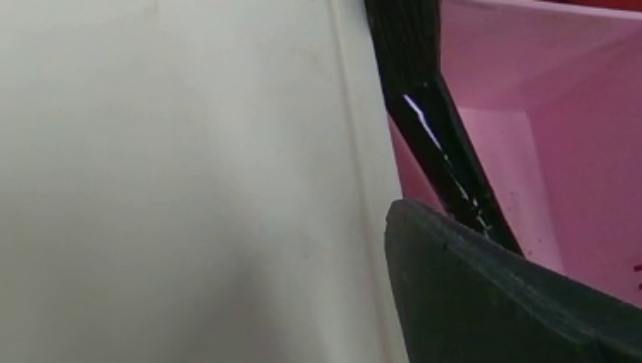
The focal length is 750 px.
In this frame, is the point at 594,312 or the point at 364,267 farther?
the point at 364,267

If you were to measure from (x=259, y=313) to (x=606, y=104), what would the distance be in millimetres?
168

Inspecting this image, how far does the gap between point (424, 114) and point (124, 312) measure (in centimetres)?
10.8

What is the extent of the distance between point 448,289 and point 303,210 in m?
0.061

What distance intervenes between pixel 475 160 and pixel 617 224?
0.227ft

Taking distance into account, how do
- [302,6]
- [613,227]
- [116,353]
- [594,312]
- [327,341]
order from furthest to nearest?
[613,227]
[302,6]
[327,341]
[116,353]
[594,312]

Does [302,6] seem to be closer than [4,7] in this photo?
No

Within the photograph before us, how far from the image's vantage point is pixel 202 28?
181 mm

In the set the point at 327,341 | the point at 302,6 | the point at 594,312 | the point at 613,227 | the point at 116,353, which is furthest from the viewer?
the point at 613,227

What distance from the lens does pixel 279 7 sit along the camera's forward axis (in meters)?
0.193

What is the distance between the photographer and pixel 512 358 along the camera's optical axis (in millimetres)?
103

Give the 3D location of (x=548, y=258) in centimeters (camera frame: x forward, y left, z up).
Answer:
(29.8, -8.1, -2.8)

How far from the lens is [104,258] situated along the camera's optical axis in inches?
6.02

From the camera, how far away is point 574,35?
0.264 meters

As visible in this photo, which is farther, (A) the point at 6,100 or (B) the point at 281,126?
(B) the point at 281,126

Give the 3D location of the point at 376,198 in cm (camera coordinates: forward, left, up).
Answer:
(18.8, -1.2, -0.4)

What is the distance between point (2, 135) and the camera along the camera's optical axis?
0.150 meters

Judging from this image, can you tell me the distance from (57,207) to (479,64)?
0.559ft

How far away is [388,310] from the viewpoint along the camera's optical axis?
0.592ft

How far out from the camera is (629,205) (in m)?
0.270

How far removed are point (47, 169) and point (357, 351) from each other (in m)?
0.080

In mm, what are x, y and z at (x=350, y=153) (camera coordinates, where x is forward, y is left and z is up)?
(189, -6, 7)

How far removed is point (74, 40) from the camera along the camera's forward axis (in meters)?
0.165
